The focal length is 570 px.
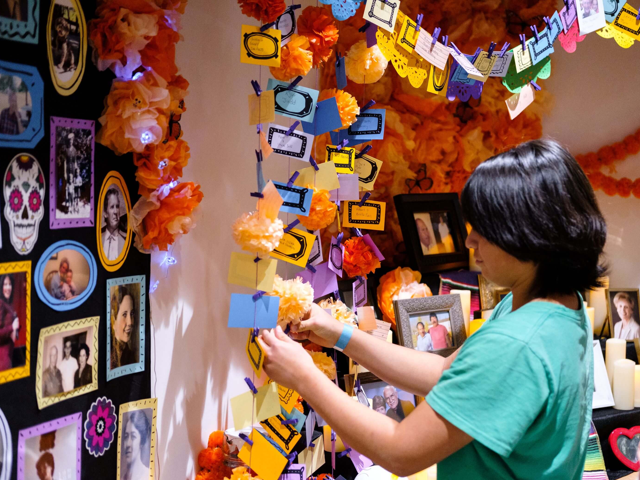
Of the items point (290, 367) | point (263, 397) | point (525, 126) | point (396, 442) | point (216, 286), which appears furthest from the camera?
point (525, 126)

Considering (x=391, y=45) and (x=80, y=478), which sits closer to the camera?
(x=80, y=478)

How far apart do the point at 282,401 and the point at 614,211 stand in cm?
186

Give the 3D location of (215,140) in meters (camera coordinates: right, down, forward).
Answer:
(-0.26, -0.25, 1.42)

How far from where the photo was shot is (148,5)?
1.04m

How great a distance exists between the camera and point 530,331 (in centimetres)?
82

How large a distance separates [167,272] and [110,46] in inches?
19.7

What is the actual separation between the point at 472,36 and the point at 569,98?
609 millimetres

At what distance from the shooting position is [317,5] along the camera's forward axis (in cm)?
157

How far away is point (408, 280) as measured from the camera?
1868 millimetres

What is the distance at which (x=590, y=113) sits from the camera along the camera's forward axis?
247 centimetres

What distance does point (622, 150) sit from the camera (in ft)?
7.96

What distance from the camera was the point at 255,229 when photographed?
118cm

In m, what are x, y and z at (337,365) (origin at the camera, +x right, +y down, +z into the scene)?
(0.05, 0.37, 1.69)

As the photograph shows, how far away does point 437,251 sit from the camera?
205 centimetres

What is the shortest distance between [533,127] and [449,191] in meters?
0.52

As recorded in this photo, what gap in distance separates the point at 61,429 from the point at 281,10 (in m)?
0.92

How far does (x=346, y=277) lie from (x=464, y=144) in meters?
0.81

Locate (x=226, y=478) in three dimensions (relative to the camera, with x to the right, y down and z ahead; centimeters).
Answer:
(-23, 58, 138)

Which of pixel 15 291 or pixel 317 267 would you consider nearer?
pixel 15 291

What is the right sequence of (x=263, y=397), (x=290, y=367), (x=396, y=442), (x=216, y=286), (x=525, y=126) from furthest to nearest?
1. (x=525, y=126)
2. (x=216, y=286)
3. (x=263, y=397)
4. (x=290, y=367)
5. (x=396, y=442)

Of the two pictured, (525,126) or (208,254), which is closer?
(208,254)

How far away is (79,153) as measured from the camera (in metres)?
1.03
